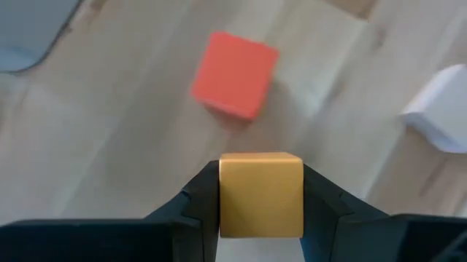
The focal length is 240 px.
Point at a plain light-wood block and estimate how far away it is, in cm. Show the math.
Location: (260, 175)
Edges: (220, 194), (302, 194)
Size in the image = 302 - 220 = 82 px
True size: about 2.9 cm
Depth = focal length * true size / size in the image = 240 * 2.9 / 82 = 8.5 cm
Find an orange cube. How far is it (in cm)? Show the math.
Location: (230, 84)
Edges: (221, 111), (247, 40)
Size in the image = sqrt((247 - 221)^2 + (111 - 40)^2) = 76 px
True size: about 3.2 cm
Depth = focal length * true size / size in the image = 240 * 3.2 / 76 = 10.1 cm
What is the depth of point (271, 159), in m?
0.09
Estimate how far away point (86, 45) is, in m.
0.14
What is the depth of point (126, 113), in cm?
13.1
